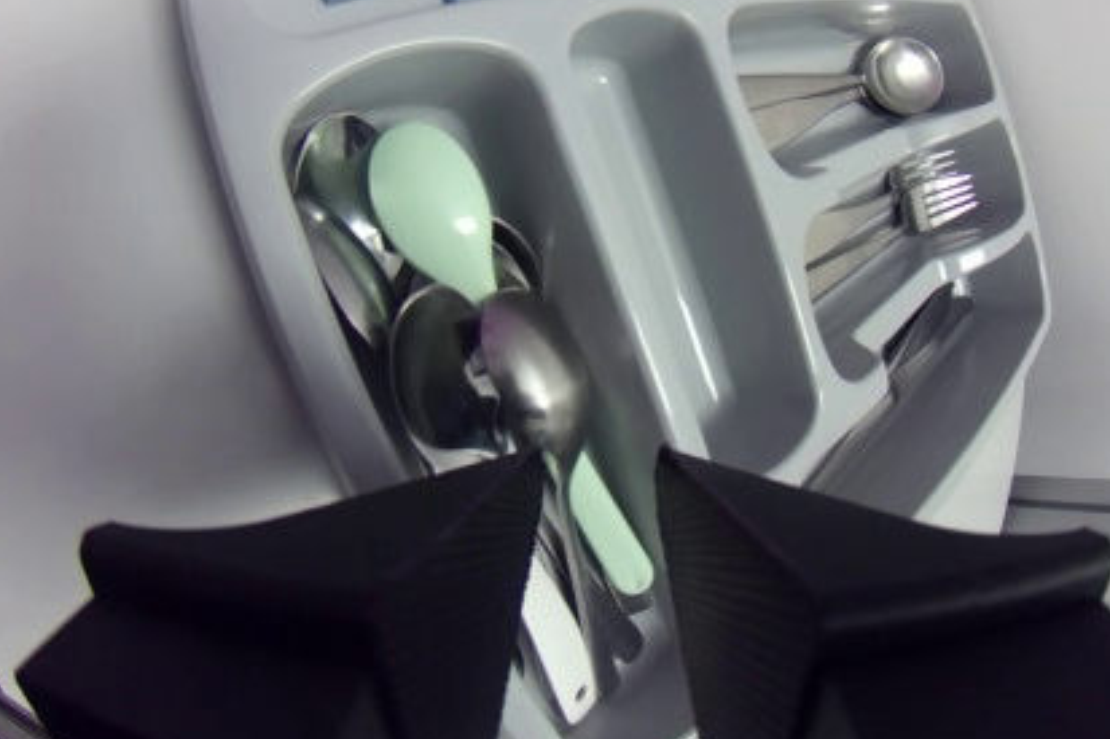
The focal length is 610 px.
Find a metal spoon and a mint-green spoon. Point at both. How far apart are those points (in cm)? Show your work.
Metal spoon: at (511, 374), depth ≈ 13.2 cm
Mint-green spoon: at (444, 200), depth ≈ 13.0 cm
Difference in the image plane ≈ 4.1 cm
Depth difference = 13.2 - 13.0 = 0.2 cm
Distance = √(difference in the image plane² + depth difference²) = √(4.1² + 0.2²) = 4.1 cm
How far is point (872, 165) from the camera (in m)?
0.238
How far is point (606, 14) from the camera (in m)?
0.135
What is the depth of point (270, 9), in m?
0.125
